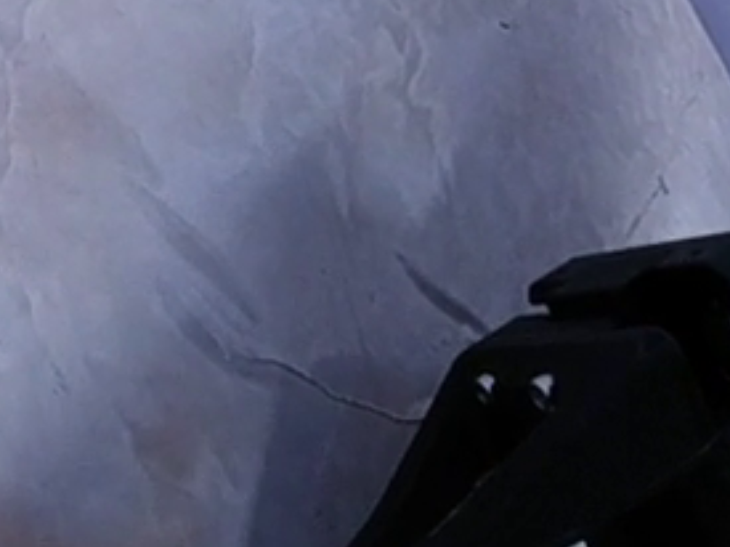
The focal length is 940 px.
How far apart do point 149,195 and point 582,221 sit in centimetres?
18.4

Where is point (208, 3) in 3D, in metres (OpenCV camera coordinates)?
(-0.035, -0.059, 0.200)

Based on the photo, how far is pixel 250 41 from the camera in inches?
8.15

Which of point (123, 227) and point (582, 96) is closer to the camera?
point (123, 227)

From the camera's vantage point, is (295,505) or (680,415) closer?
(680,415)

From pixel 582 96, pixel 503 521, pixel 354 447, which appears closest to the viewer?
pixel 503 521

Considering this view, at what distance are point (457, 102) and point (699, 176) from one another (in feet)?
0.728

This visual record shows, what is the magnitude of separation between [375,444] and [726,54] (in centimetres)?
57.6

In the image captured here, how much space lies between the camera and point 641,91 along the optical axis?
0.416m

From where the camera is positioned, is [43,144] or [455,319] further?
[455,319]

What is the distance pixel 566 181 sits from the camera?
0.314 meters

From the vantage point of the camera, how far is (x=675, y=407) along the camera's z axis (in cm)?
13.7

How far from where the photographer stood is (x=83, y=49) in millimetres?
167

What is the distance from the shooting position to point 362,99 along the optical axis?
0.233 m

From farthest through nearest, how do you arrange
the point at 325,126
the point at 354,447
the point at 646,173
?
the point at 646,173 → the point at 325,126 → the point at 354,447

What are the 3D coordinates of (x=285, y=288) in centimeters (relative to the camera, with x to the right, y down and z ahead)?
(-1.6, 0.3, 18.8)

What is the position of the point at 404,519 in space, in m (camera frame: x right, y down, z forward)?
(0.006, 0.041, 0.153)

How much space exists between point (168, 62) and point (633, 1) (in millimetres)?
346

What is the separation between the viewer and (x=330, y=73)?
22.7 centimetres

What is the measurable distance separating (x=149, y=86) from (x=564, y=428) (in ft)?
0.335

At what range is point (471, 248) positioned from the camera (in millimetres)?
250

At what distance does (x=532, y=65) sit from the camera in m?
0.326

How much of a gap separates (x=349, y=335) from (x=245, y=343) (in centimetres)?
3.0
